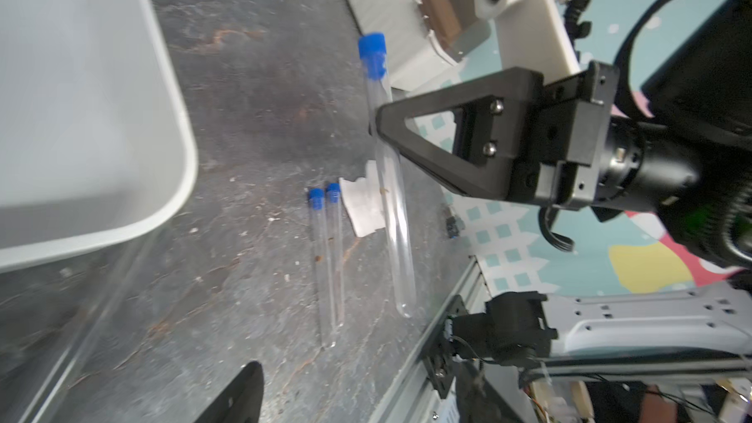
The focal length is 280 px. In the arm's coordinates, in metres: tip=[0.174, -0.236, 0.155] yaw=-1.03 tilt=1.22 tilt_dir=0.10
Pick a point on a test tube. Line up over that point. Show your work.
Test tube: at (317, 194)
Going straight down, the gripper lands at: (182, 389)
Gap right in the image ≈ 0.082 m
Gap up in the image ≈ 0.178 m
Image right, in the arm's axes = (cos(yaw), sin(yaw)) = (cos(-1.03), sin(-1.03)) = (0.515, -0.857)
Image up, in the arm's axes = (-sin(yaw), cos(yaw)) = (0.857, 0.515)
Move = gap right · image right + gap up · image up = 0.082 · (0.515, -0.857) + 0.178 · (0.857, 0.515) = (0.195, 0.021) m
Target = tip + move = (0.174, -0.236) + (0.195, 0.021) = (0.369, -0.215) m
Distance to move = √(0.195² + 0.021²) = 0.196 m
Lined up before the move (within 0.02 m)? 0.196 ≥ 0.02, so no
